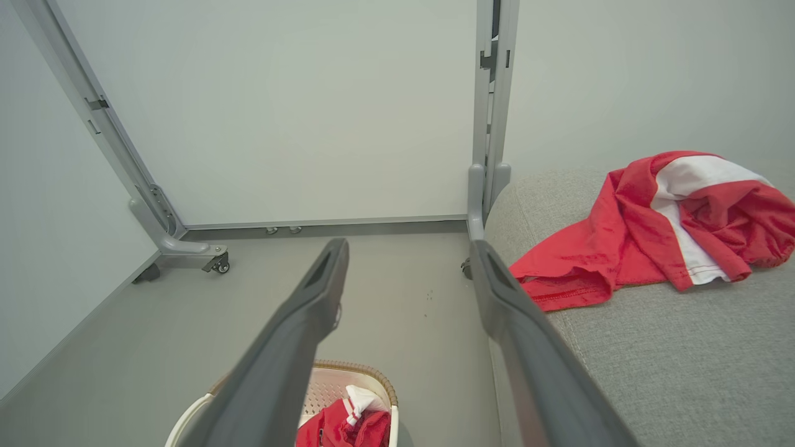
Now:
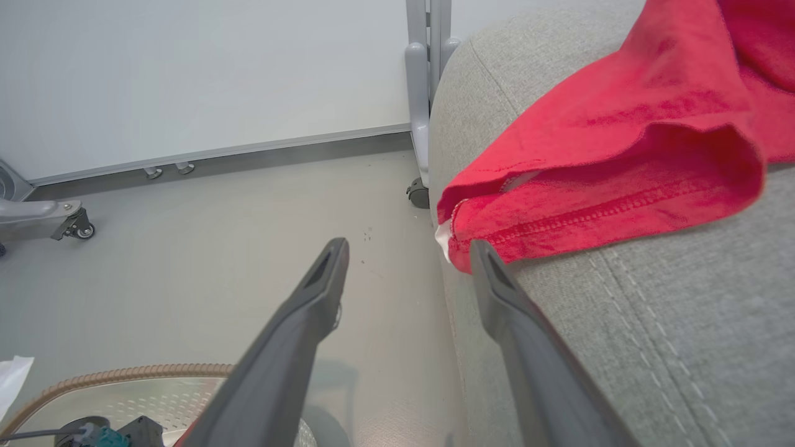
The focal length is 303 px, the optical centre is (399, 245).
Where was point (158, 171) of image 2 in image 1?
[274, 229]
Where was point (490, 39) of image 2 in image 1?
[526, 191]
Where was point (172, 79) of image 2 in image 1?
[309, 174]
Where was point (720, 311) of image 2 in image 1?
[596, 335]
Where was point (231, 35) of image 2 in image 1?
[354, 153]
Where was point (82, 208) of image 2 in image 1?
[226, 251]
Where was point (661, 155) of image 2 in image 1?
[582, 276]
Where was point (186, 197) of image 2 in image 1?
[295, 251]
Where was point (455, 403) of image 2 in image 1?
[490, 425]
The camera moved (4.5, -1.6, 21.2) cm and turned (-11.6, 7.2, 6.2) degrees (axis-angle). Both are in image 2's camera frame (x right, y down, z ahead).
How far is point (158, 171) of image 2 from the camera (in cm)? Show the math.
In image 1: (274, 229)
Lens distortion: too large to triangulate
Depth ~ 78.3 cm
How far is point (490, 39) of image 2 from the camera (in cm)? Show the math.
In image 1: (526, 191)
Lens distortion: small
With the camera's turn undone = (526, 191) rotated by (11.6, -7.2, -6.2) degrees = (480, 116)
Shift in y = 116 - 39 = 77 px
Pixels from centre = 116 - 245 = -129 px
Depth = (focal length * move down - pixels from centre * move ahead) / shift = (303 * (-1.6) - (-129) * 21.2) / 77 = (-484.8 - (-2734.8)) / 77 = 2250 / 77 = 29.2 cm
